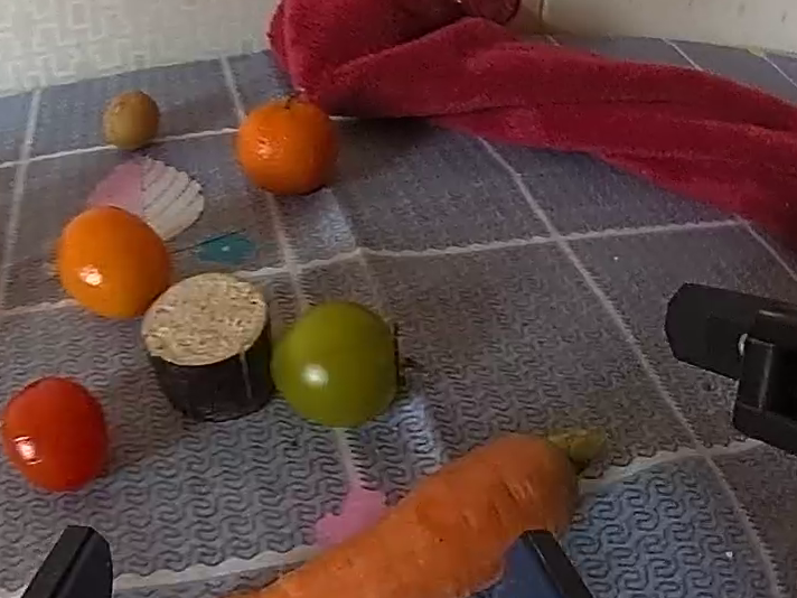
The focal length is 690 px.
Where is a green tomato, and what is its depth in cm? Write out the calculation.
Position in the image: (339, 353)
Edges: (295, 410), (384, 321)
Size in pixels = sqrt((384 - 295)^2 + (410 - 321)^2) = 126 px
Physical size: about 3.2 cm
Distance = focal length * physical size / size in pixels = 690 * 3.2 / 126 = 17.5 cm
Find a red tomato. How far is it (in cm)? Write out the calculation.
Position in the image: (53, 429)
Edges: (22, 390), (90, 480)
Size in pixels = sqrt((90 - 22)^2 + (480 - 390)^2) = 113 px
Physical size: about 2.9 cm
Distance = focal length * physical size / size in pixels = 690 * 2.9 / 113 = 17.7 cm
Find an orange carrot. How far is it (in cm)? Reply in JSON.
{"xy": [444, 540], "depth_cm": 13.9}
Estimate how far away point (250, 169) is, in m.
0.253
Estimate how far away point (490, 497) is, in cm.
14.2
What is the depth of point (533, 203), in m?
0.265
